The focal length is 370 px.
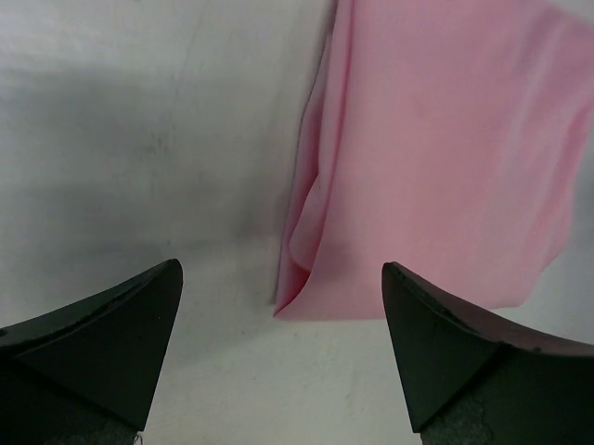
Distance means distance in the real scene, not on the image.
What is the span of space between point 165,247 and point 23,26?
0.315 ft

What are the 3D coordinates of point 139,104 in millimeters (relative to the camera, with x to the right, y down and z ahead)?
(-63, -50, 147)

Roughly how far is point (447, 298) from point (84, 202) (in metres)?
0.140

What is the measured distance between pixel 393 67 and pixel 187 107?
11.7 cm

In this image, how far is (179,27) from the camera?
5.73 inches

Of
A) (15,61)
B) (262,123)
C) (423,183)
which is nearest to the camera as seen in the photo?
(15,61)

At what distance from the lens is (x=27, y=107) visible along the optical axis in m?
0.130

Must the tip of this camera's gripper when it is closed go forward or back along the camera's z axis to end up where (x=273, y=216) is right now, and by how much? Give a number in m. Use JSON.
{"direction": "forward", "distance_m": 0.043}

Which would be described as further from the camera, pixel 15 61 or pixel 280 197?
pixel 280 197

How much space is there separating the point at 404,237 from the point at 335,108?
9.8 centimetres

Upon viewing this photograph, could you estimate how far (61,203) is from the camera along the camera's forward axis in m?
0.144

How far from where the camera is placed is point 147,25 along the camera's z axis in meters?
0.140

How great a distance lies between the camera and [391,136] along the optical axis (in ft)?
0.688

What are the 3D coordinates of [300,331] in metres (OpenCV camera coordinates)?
(0.003, 0.065, 0.227)

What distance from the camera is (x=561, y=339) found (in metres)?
0.074

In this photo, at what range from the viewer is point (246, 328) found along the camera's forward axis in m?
0.206

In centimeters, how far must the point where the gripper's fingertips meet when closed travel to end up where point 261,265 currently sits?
5.1

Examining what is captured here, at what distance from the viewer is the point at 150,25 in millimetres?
141

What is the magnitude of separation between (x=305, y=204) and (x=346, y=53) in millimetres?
78

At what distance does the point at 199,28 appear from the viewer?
5.87 inches

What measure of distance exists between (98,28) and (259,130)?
2.93 inches

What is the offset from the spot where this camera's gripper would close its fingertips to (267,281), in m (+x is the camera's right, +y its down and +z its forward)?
(-0.010, 0.013, 0.054)

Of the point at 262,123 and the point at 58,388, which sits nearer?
the point at 58,388

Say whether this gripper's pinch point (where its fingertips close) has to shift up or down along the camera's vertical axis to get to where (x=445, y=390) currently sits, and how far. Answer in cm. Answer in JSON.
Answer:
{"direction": "down", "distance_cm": 2.2}

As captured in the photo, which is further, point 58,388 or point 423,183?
point 423,183

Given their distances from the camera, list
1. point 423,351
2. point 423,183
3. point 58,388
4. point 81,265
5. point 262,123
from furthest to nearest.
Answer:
1. point 423,183
2. point 262,123
3. point 81,265
4. point 423,351
5. point 58,388

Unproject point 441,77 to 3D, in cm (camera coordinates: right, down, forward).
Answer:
(8.8, -9.0, 21.8)
